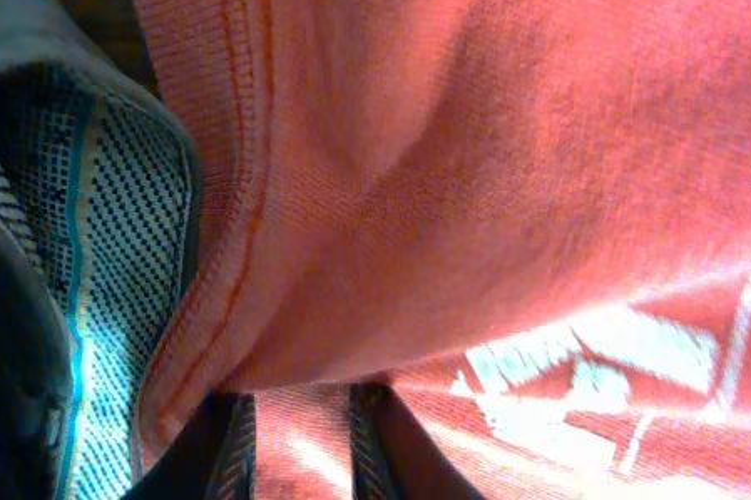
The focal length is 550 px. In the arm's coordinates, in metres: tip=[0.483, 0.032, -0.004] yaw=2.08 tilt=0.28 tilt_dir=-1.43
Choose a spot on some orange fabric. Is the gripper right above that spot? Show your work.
Orange fabric: pixel (490, 117)
Spot straight below the gripper: (303, 390)
Gap right in the image: about 0.026 m
Gap up in the image: about 0.049 m
Image right, in the arm's axes = (cos(yaw), sin(yaw)) = (cos(2.08), sin(2.08)) = (-0.487, 0.873)
Image up, in the arm's axes = (-sin(yaw), cos(yaw)) = (-0.873, -0.487)
Move = gap right * image right + gap up * image up = 0.026 * (-0.487, 0.873) + 0.049 * (-0.873, -0.487) = (-0.055, -0.001) m
Target = tip + move = (0.483, 0.032) + (-0.055, -0.001) = (0.428, 0.031) m
Length of the move = sqrt((-0.055)^2 + (-0.001)^2) = 0.055 m
Lined up (within 0.02 m)? 0.055 >= 0.02, so no
